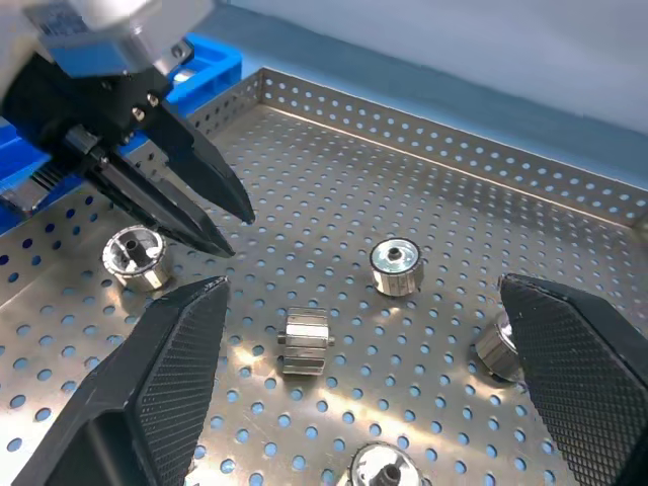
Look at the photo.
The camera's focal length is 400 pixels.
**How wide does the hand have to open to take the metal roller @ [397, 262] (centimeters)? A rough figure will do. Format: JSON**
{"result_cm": 3}

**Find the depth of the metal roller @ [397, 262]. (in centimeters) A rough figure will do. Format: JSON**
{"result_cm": 27}

